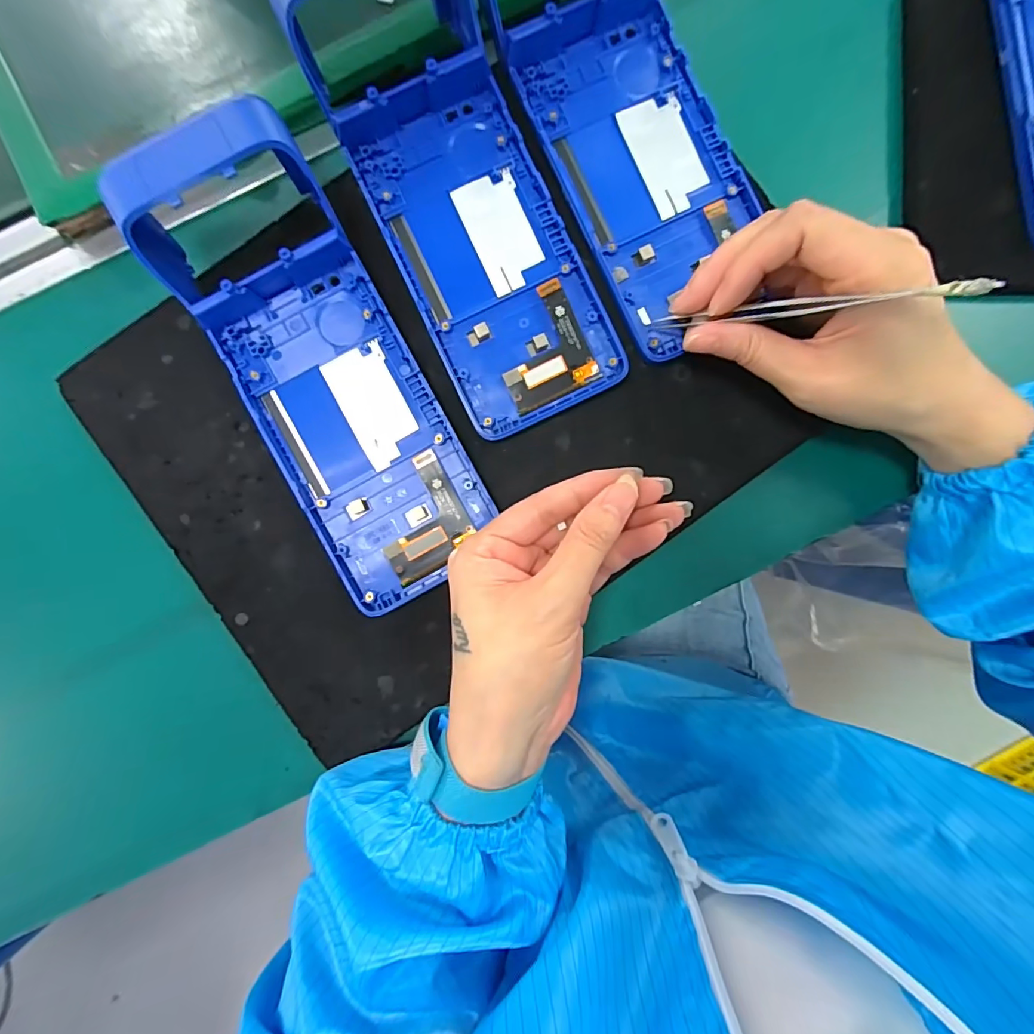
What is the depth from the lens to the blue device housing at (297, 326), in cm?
21.3
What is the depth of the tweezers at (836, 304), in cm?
18.8
